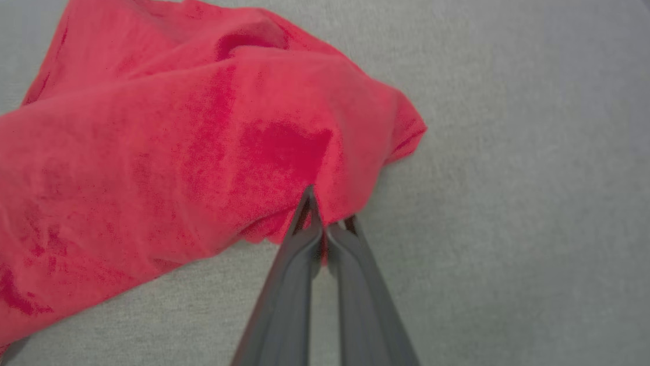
Estimate the camera's range to the garment at column 180, row 143. Roughly is fine.
Answer:
148 millimeters
Is the spot at column 546, row 35 less than 100 millimeters from the camera?
Answer:
No
Would you say the spot at column 467, row 328 lies more than 400 millimeters from where the camera is?
Answer:
No
How much distance separates the camera from the spot at column 164, row 229? Roughly is fine.
Answer:
163 millimeters
Tell me how far it is between the spot at column 144, row 165 and the spot at column 546, row 35. Roughly is fine.
Answer:
285 millimeters
